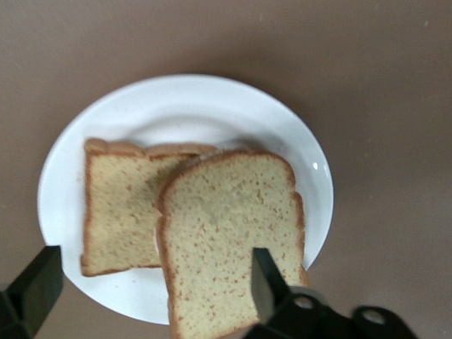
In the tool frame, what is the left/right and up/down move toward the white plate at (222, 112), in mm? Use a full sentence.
Aligning the claw with the white plate at (222, 112) in the end effector's frame takes 40 millimetres right and 69 millimetres up.
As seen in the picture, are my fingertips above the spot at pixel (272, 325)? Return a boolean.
True.
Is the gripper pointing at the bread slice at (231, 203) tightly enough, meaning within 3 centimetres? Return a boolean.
false
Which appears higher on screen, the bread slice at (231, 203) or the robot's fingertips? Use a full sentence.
In the picture, the bread slice at (231, 203) appears higher than the robot's fingertips.
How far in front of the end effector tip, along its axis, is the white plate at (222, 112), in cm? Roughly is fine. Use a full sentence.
The approach depth from the fingertips to the white plate at (222, 112) is about 8 centimetres.
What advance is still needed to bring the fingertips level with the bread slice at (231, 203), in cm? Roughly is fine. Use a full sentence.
The fingertips would come level with the bread slice at (231, 203) after a forward move of 7 centimetres.
